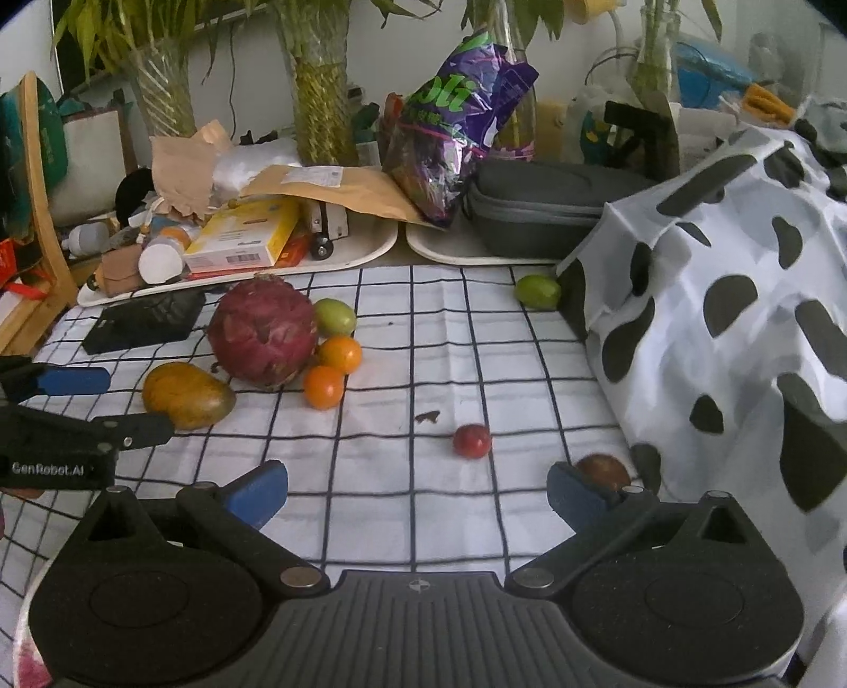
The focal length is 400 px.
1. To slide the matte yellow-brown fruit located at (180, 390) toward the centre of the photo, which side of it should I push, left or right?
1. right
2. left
2. left
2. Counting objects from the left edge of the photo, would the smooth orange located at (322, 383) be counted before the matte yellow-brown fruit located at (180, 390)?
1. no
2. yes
1. no
